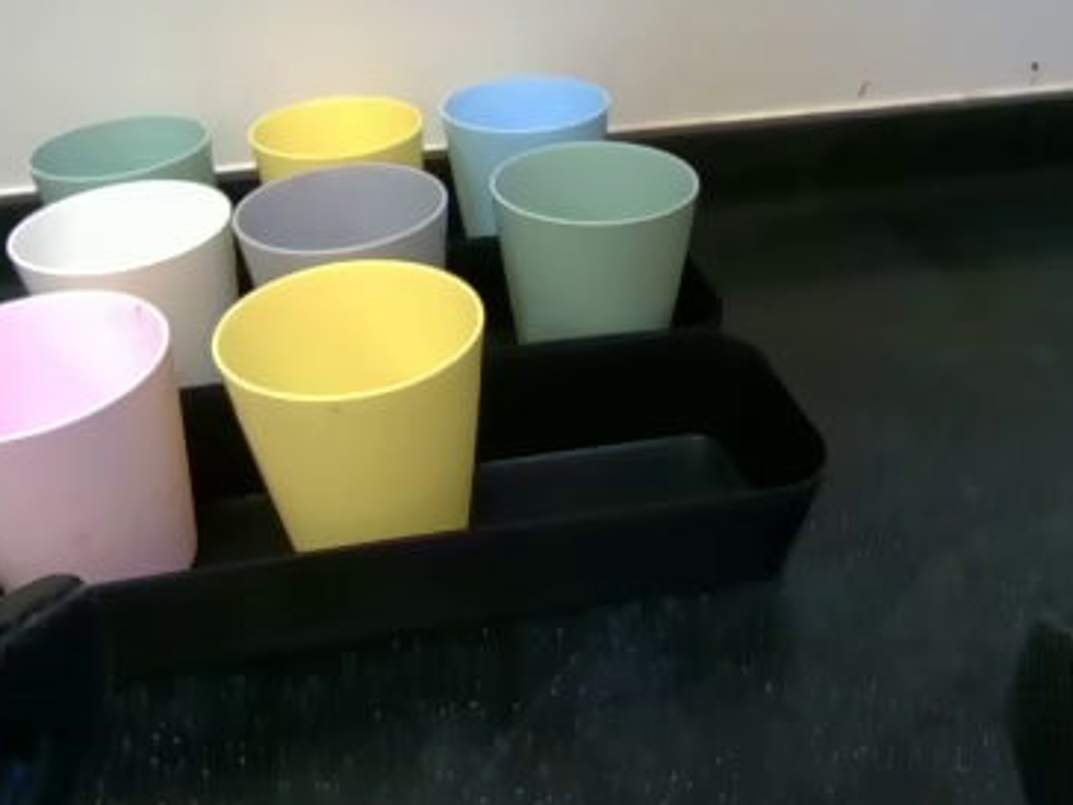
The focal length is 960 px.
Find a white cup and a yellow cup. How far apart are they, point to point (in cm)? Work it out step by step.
White cup: at (131, 237), depth ~ 35.4 cm
Yellow cup: at (346, 343), depth ~ 28.9 cm
Offset in the image plane ~ 9.9 cm
Depth offset = 35.4 - 28.9 = 6.5 cm
Distance = sqrt(offset in the image plane**2 + depth offset**2) = sqrt(9.9**2 + 6.5**2) = 11.8 cm
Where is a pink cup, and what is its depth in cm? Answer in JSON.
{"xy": [28, 402], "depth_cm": 28.3}
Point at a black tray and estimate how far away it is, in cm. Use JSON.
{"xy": [649, 443], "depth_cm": 34.7}
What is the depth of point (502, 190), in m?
0.350
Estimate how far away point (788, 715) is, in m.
0.254
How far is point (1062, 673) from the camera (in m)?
0.082
